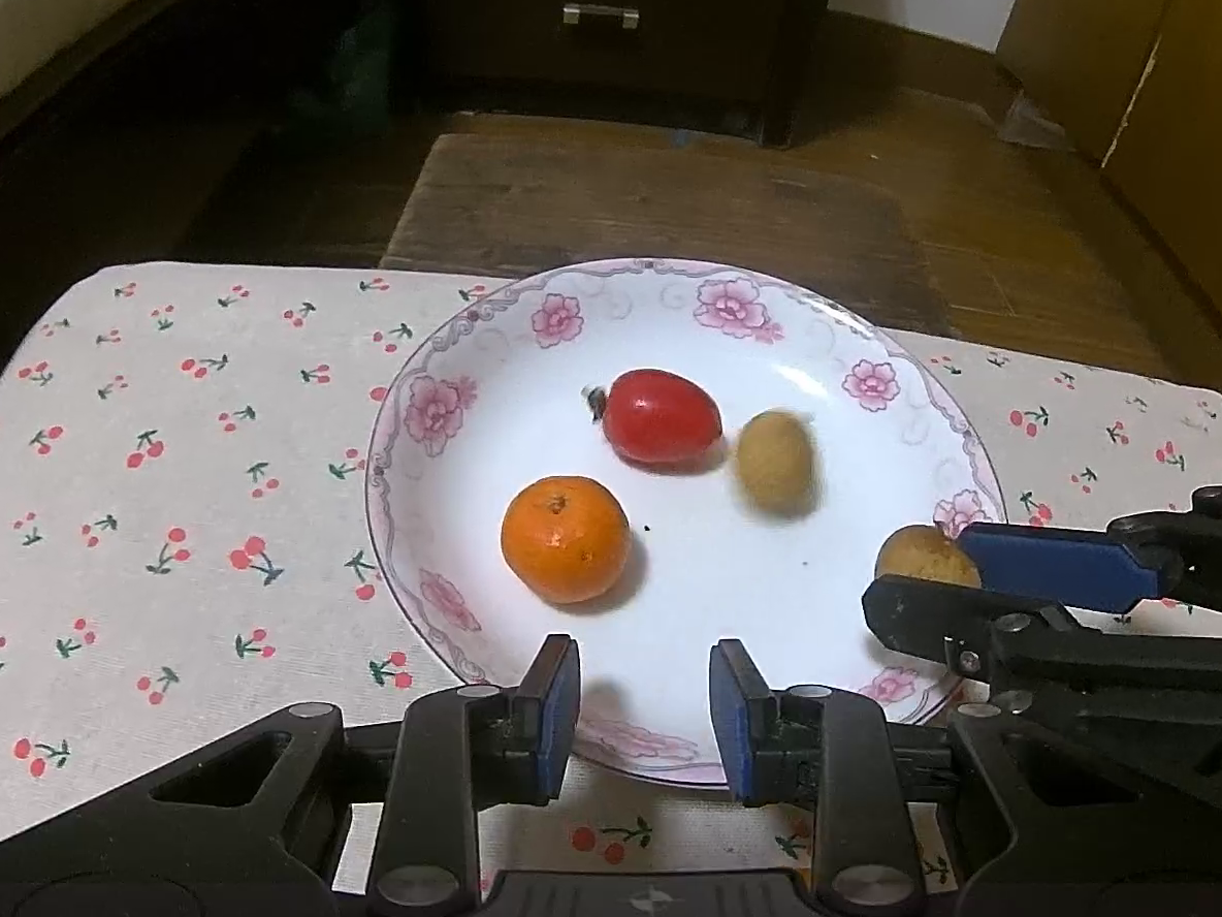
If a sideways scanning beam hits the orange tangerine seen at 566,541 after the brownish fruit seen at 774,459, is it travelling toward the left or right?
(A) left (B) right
A
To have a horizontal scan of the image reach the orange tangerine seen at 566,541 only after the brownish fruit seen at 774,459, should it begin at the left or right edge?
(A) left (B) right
B
